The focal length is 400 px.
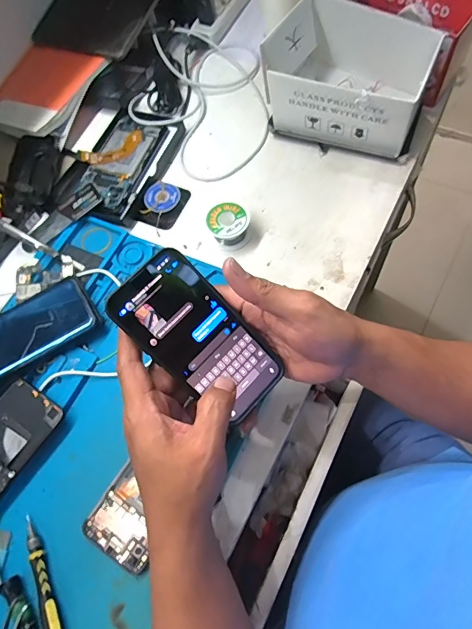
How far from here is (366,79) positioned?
554 millimetres

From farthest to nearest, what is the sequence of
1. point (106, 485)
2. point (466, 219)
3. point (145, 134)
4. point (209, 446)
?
point (466, 219) → point (145, 134) → point (106, 485) → point (209, 446)

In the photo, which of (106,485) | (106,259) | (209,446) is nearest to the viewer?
(209,446)

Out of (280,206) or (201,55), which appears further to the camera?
(201,55)

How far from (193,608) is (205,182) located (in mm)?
471

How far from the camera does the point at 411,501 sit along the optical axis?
1.013ft

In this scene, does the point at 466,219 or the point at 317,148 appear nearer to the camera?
the point at 317,148

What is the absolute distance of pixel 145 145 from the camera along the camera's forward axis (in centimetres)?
56.8

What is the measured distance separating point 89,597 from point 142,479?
0.544 feet

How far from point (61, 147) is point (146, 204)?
0.534 ft

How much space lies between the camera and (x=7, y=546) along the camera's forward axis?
0.38 meters

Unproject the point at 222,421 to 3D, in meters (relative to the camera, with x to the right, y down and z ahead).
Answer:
(-0.009, 0.076, 0.282)

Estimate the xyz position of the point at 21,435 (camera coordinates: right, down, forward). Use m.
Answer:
(-0.215, 0.123, 0.415)

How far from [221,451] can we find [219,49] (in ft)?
2.05

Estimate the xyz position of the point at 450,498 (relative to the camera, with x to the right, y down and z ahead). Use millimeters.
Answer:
(160, 137, 280)

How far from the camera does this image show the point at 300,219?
50.2 centimetres

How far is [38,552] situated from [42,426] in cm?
11.5

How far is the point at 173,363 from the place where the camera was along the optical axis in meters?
0.33

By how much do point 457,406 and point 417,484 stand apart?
80mm

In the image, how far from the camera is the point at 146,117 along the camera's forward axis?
59.1 cm

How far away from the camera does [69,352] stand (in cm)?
45.6

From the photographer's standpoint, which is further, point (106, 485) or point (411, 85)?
point (411, 85)

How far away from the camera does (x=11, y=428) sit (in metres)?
0.42
